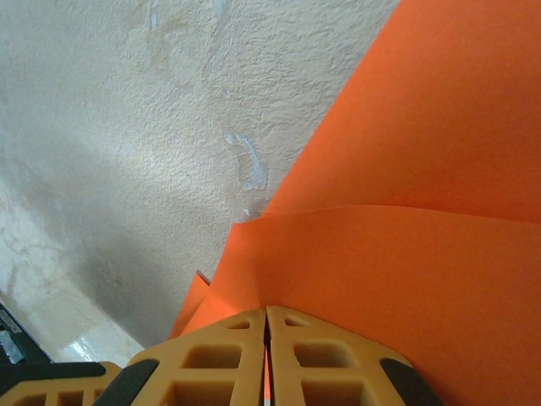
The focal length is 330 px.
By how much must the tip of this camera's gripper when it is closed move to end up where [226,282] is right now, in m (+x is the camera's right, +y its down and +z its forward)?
(-0.013, -0.010, 0.004)

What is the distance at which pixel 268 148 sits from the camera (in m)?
0.072

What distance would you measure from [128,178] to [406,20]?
94 millimetres

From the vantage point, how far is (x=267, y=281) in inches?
3.38

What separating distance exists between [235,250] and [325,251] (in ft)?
0.092

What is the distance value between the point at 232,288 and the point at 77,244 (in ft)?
0.346

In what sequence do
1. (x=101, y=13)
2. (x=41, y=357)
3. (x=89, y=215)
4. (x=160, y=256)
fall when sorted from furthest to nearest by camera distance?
(x=41, y=357) > (x=89, y=215) > (x=160, y=256) > (x=101, y=13)

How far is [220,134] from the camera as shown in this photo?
0.260ft

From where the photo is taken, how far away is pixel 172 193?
0.099m

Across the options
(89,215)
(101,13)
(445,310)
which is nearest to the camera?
(445,310)

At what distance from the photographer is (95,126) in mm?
111

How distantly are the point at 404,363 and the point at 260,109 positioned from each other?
0.057 m

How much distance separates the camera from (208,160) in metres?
0.085

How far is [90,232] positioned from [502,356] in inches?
5.86

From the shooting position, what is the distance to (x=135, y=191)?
0.364 ft

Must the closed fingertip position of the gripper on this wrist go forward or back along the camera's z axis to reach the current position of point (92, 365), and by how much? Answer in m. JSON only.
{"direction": "forward", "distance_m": 0.029}

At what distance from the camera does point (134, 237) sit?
0.404 ft

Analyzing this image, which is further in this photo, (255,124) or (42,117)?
(42,117)

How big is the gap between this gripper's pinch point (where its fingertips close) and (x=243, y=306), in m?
0.009

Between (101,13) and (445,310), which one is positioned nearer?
(445,310)

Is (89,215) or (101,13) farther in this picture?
(89,215)

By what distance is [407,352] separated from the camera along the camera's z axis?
2.52 inches

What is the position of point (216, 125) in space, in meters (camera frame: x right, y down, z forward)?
(-0.012, -0.018, 0.079)

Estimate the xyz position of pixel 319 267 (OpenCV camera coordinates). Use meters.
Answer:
(0.011, 0.015, 0.074)

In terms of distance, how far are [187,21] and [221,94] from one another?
0.056 feet

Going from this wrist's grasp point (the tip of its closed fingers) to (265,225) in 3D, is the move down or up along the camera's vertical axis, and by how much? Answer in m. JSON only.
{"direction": "up", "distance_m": 0.028}

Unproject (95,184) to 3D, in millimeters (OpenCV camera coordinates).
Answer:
(-66, -6, 126)
